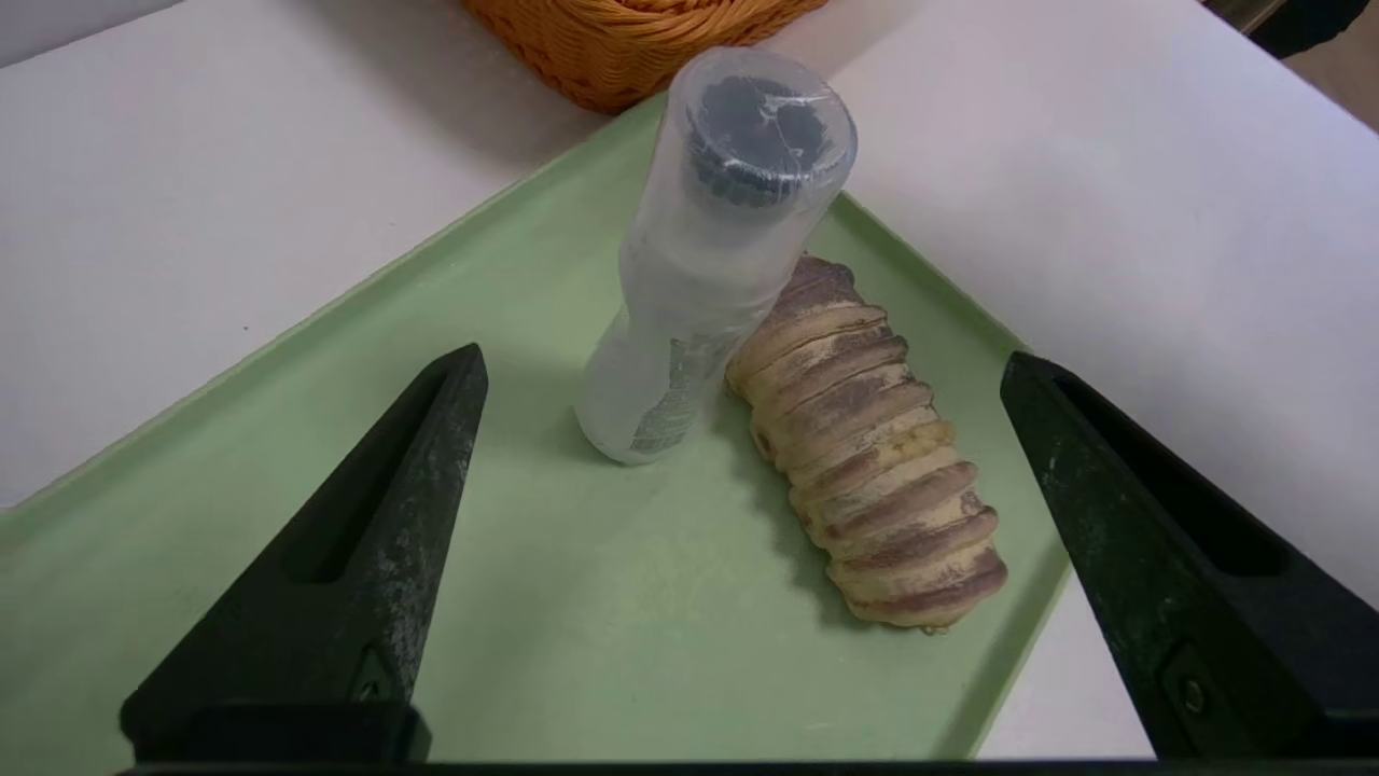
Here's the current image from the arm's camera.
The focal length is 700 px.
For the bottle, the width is 3.8cm.
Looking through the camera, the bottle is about 15.2cm away.
